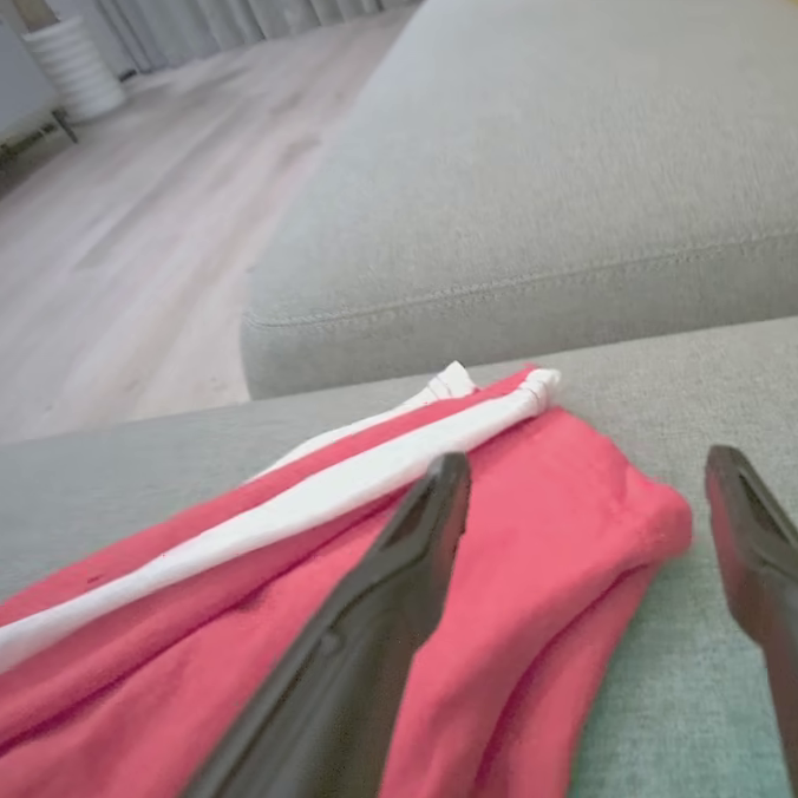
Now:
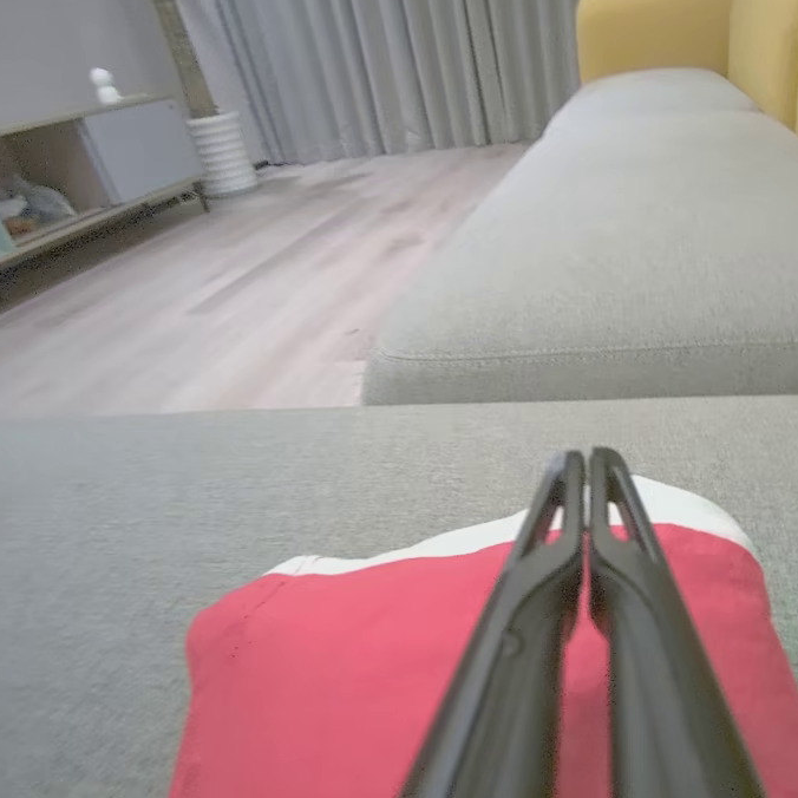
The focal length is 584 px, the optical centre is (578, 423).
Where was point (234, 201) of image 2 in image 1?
[103, 124]
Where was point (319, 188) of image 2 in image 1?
[196, 93]
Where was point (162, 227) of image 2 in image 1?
[30, 168]
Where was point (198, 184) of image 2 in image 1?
[58, 111]
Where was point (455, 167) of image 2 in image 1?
[346, 43]
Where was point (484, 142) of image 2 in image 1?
[375, 8]
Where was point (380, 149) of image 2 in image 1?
[258, 34]
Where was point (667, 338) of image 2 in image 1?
[595, 255]
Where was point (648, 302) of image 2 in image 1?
[567, 210]
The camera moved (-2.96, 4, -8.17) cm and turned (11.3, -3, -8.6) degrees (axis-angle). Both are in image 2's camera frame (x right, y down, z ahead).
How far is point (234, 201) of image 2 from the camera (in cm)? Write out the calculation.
Match in image 1: (103, 124)
Lens distortion: too large to triangulate
Estimated depth ~ 280.0 cm
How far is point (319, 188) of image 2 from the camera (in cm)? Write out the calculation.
Match in image 1: (196, 93)
Lens distortion: too large to triangulate
Estimated depth ~ 283.7 cm
